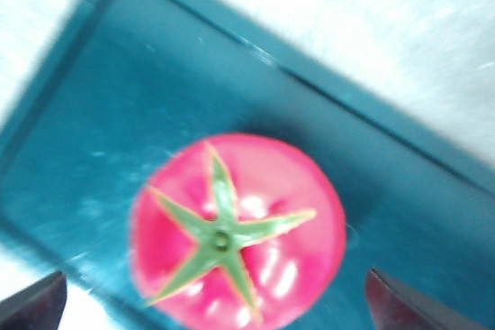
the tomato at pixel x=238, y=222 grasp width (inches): 2.8
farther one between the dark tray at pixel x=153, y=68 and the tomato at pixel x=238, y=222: dark tray
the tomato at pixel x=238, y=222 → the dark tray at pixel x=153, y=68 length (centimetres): 10.7
